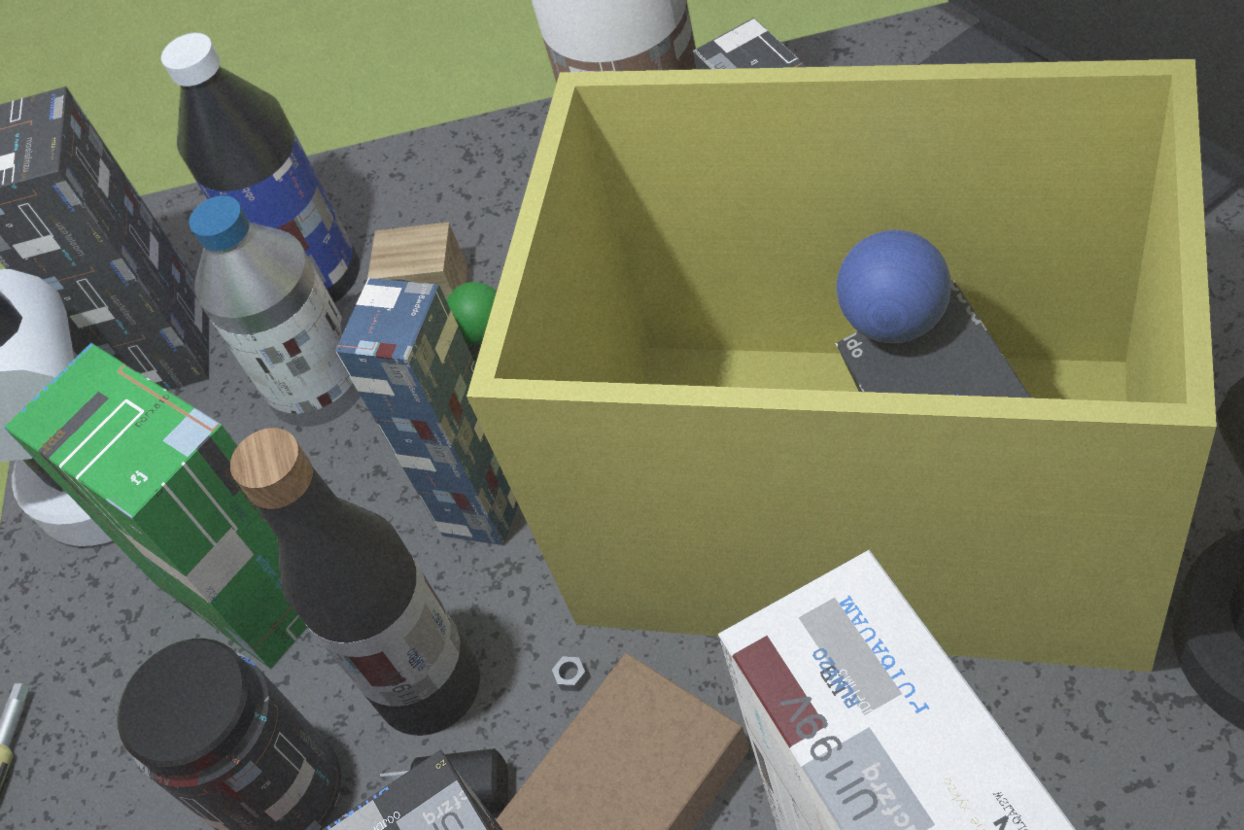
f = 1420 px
<question>Depth estimate for the jar at pixel [226, 741], please. In centimeters, please. Return JSON.</question>
<answer>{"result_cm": 65}</answer>
<question>Depth estimate for the ball at pixel [893, 286], please. In centimeters, please. Return JSON.</question>
<answer>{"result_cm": 69}</answer>
<question>Depth estimate for point [505, 366], please. In centimeters, please. Return JSON.</question>
<answer>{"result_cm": 63}</answer>
<question>Depth estimate for point [259, 397], please. In centimeters, please. Return JSON.</question>
<answer>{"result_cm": 93}</answer>
<question>Depth estimate for point [245, 409], please. In centimeters, please. Return JSON.</question>
<answer>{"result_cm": 92}</answer>
